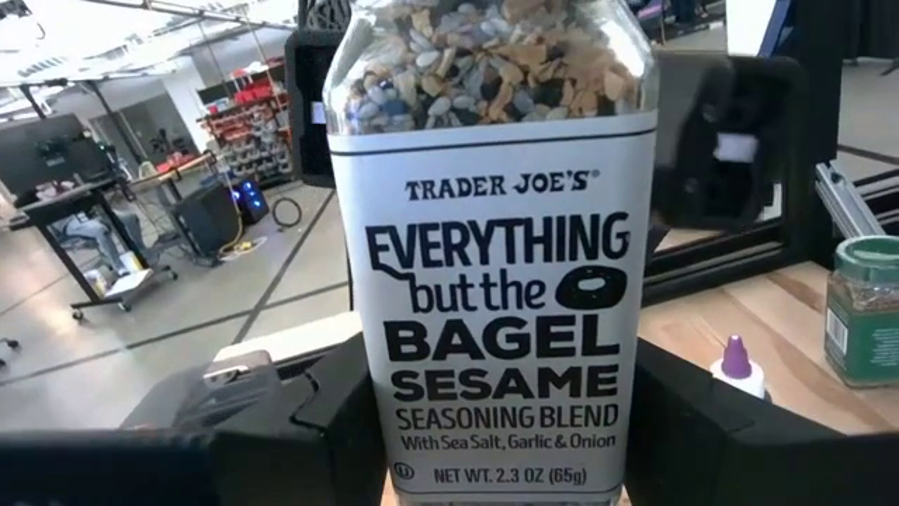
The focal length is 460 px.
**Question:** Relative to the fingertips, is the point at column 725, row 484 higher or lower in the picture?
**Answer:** The point at column 725, row 484 is lower in the picture.

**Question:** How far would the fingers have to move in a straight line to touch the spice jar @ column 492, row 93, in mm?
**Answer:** approx 66 millimeters

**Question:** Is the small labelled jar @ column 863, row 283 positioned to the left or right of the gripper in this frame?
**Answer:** Right, judging by the image.

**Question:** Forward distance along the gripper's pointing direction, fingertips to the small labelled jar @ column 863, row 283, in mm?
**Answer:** 192 millimeters in the pointing direction.

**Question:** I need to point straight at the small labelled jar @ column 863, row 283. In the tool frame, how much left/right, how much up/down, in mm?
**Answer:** You'd move 273 millimeters right and 68 millimeters down.

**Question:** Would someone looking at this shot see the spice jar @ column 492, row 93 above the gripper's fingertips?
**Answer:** Yes.

